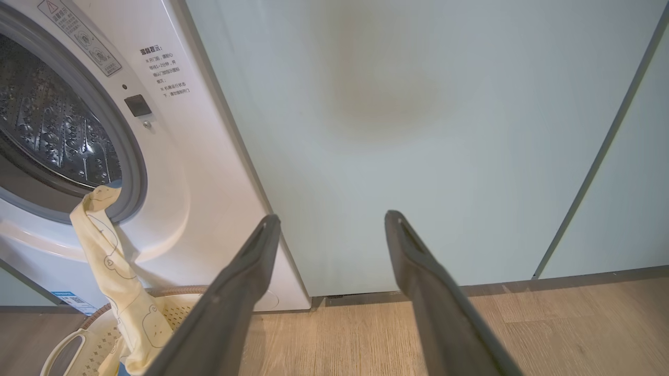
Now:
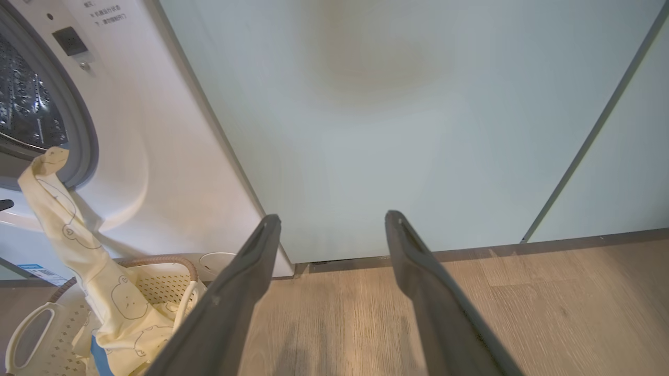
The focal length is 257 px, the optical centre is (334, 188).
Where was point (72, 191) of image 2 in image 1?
[116, 226]
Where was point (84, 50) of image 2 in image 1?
[149, 112]
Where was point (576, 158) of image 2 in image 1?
[575, 199]
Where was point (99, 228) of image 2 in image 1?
[135, 260]
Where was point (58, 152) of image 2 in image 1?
[104, 190]
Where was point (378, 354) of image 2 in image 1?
out of view
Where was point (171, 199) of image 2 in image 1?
[205, 234]
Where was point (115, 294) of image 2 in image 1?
[146, 323]
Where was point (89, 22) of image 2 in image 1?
[158, 93]
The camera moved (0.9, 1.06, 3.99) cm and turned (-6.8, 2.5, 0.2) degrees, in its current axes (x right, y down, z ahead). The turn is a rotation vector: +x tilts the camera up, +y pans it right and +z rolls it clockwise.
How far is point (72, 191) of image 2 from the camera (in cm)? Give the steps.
Same point in image 1: (116, 226)
Lens distortion: too large to triangulate
Estimated depth ~ 36.5 cm
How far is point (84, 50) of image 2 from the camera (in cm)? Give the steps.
Same point in image 1: (149, 112)
Lens distortion: too large to triangulate
Estimated depth ~ 22.4 cm
